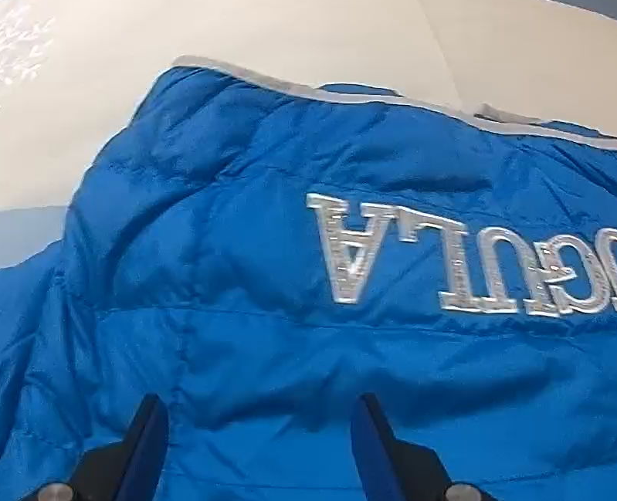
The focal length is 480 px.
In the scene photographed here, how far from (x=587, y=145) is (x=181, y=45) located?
0.327 m

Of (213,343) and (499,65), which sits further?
(499,65)

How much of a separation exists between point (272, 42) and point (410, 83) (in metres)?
0.120

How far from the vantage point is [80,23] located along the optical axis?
38.0 cm

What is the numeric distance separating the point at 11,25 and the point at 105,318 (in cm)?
40.0

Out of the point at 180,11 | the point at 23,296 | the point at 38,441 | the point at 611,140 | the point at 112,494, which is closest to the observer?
the point at 112,494

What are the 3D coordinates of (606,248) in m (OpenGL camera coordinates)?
(0.168, 0.005, -0.229)

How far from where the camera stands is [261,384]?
0.578 feet

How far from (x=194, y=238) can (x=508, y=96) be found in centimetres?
32.2

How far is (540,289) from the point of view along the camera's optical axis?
208mm

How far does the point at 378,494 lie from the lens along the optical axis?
0.302ft

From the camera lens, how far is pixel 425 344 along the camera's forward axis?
7.35 inches

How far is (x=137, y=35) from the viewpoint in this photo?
0.373m

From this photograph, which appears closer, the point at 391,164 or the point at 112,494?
the point at 112,494

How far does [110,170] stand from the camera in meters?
0.220

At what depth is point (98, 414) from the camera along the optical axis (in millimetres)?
161

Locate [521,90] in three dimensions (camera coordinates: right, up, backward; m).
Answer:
(0.199, 0.151, -0.393)
